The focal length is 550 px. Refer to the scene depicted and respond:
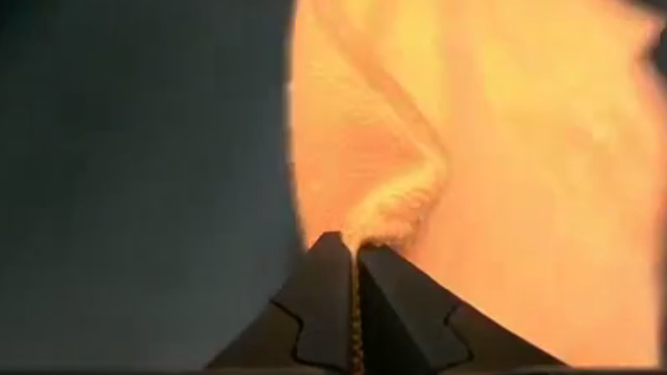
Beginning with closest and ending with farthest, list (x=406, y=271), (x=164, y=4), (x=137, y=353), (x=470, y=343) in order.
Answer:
(x=470, y=343), (x=406, y=271), (x=137, y=353), (x=164, y=4)

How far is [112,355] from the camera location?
279 mm

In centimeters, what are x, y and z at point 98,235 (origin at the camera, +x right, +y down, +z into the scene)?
(-13.5, 2.8, 30.6)

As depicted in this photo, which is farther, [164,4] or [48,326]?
[164,4]

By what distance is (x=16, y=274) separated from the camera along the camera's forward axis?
0.955ft

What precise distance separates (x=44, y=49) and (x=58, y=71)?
0.92 inches

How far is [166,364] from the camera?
280mm

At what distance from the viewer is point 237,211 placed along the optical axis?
1.057ft

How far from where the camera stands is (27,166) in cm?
32.1

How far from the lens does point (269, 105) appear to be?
0.36 meters

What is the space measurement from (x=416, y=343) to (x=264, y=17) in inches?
14.22

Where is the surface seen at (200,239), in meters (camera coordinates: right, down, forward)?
(-0.077, 0.030, 0.312)

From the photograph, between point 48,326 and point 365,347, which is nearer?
point 365,347

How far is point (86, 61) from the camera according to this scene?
0.36 m

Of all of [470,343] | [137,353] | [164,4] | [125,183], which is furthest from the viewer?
[164,4]

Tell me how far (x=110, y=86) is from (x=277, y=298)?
1.049 ft

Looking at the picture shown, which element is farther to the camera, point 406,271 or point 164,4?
point 164,4

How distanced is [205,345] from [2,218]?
141 mm

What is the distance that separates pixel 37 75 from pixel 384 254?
0.34m

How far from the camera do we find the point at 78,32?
370 millimetres

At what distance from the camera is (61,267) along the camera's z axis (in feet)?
0.97

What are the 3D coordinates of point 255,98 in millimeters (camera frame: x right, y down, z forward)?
(-52, -59, 359)
